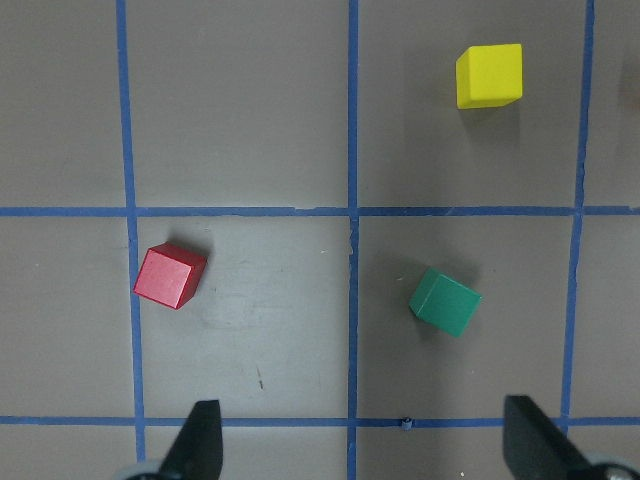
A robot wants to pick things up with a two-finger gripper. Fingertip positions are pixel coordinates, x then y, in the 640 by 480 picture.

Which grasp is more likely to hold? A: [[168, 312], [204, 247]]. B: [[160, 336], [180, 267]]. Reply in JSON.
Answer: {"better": "A", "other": "finger_hits_object"}

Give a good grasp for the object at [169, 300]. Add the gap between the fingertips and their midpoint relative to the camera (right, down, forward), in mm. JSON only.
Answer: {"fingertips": [[140, 260], [204, 286]], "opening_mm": 72, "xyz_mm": [-157, 33, 487]}

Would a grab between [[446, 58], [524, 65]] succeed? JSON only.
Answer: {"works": true}

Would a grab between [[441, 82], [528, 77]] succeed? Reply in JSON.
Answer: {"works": true}

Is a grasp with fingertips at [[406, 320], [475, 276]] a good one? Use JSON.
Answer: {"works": true}

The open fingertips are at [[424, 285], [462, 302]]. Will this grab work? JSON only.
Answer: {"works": false, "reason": "too_narrow"}

